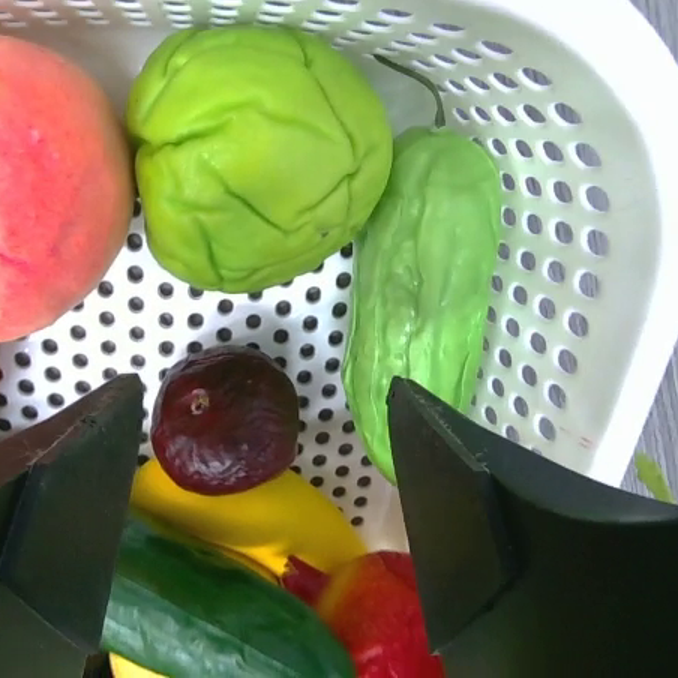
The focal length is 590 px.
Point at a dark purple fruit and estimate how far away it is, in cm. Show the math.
Location: (227, 419)
Opposite edges: (225, 347), (225, 494)
Size in the image = 494 - 347 = 147 px
Physical size ≈ 4.8 cm
Distance from the camera = focal length × physical size / size in the image = 590 × 4.8 / 147 = 19.3 cm
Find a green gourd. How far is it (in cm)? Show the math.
Location: (422, 303)
Opposite edges: (354, 265), (489, 281)
Size in the image = √((489 - 354)² + (281 - 265)²) = 136 px
Physical size ≈ 3.9 cm
Distance from the camera = focal length × physical size / size in the image = 590 × 3.9 / 136 = 16.9 cm
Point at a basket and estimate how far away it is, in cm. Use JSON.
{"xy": [632, 138], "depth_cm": 11.8}
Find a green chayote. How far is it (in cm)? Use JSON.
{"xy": [257, 153], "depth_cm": 12.7}
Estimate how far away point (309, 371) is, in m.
0.228
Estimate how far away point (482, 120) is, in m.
0.167
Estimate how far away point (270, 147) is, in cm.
12.7
